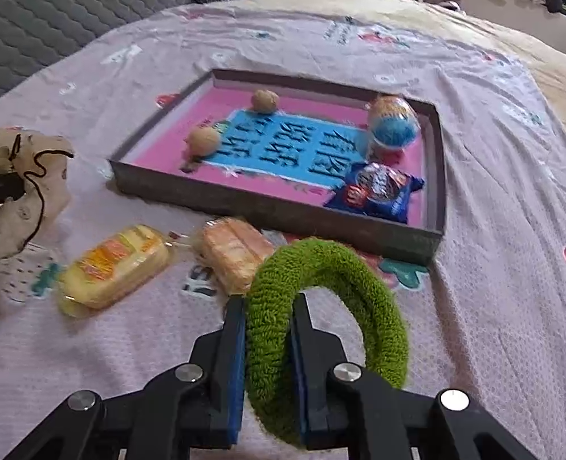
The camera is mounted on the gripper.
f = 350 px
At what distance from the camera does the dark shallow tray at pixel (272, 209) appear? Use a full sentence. The dark shallow tray at pixel (272, 209) lies at roughly 27 centimeters from the camera.
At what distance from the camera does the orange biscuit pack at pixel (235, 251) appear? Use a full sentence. The orange biscuit pack at pixel (235, 251) lies at roughly 23 centimeters from the camera.
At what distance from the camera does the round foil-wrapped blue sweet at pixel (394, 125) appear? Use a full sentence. The round foil-wrapped blue sweet at pixel (394, 125) lies at roughly 32 centimeters from the camera.
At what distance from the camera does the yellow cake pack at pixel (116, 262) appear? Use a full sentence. The yellow cake pack at pixel (116, 262) lies at roughly 22 centimeters from the camera.
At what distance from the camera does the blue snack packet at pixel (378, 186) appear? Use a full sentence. The blue snack packet at pixel (378, 186) lies at roughly 28 centimeters from the camera.
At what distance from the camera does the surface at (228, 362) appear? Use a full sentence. The surface at (228, 362) lies at roughly 8 centimeters from the camera.
